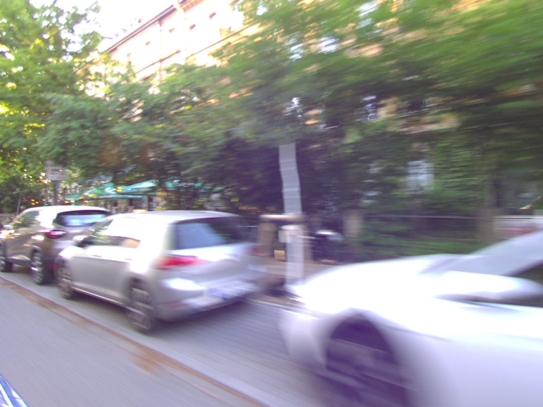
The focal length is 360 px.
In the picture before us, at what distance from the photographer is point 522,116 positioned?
6137 millimetres

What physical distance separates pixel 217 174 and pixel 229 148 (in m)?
1.26

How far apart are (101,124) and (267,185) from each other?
582 cm

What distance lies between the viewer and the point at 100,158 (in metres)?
14.2

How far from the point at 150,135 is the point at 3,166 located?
21123 millimetres

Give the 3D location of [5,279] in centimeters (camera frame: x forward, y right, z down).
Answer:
(828, -593, 164)

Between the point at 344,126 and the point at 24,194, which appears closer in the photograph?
the point at 344,126

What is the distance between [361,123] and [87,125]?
8.28 m

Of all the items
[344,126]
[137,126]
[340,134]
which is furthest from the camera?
[137,126]

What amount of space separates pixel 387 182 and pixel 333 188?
5.02 ft

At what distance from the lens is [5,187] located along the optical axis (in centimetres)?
3303

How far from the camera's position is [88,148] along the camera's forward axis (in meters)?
11.7

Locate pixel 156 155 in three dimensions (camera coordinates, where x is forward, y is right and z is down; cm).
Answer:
(1363, -426, -175)

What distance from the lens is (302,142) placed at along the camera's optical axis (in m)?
9.75

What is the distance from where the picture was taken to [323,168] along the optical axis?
9.70 metres

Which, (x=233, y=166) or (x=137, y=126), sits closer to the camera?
(x=233, y=166)

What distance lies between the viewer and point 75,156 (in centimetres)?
1151

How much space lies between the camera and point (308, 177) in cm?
932

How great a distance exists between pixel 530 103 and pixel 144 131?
1016 centimetres

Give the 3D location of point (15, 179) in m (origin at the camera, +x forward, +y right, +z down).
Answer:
(33.47, -23.05, -2.11)

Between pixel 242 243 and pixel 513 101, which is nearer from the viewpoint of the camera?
pixel 242 243

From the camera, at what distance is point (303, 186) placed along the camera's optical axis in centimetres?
969

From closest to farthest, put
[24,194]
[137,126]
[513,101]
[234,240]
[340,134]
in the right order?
[234,240] < [513,101] < [340,134] < [137,126] < [24,194]
